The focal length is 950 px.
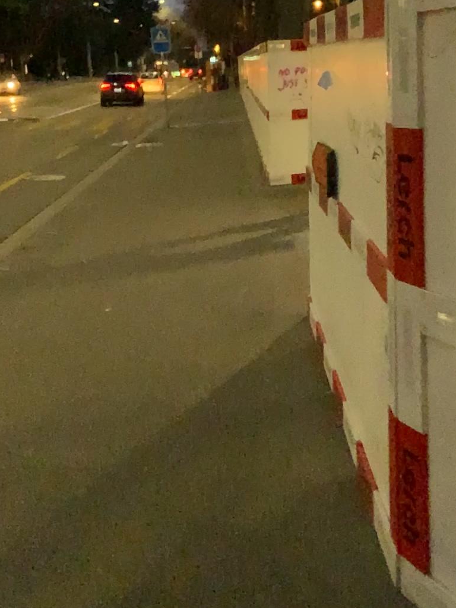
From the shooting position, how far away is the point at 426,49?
279 cm

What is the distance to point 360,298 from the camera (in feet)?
13.3

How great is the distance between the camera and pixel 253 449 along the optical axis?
15.2 feet

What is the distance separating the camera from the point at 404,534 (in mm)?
3237

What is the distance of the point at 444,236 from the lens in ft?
9.30

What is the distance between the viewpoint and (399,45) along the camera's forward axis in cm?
289

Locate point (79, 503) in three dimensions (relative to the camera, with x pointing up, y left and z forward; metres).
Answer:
(-0.85, 0.63, 4.16)

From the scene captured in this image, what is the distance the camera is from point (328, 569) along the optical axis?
3.54 meters

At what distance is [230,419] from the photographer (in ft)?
16.5

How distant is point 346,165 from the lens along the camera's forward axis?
3982mm
